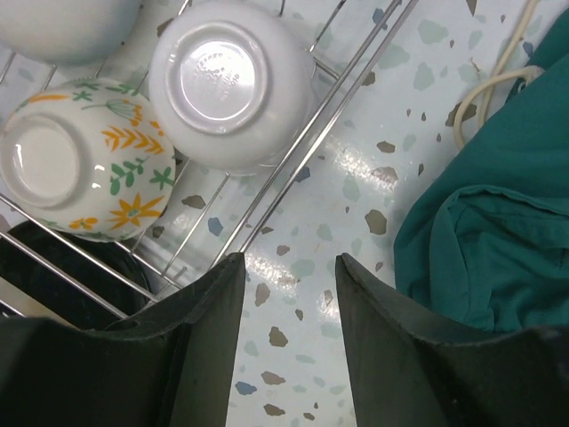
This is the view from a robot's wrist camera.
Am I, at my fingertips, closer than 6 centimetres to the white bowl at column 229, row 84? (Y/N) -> N
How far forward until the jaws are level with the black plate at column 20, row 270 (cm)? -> 7.1 centimetres
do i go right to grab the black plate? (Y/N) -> N
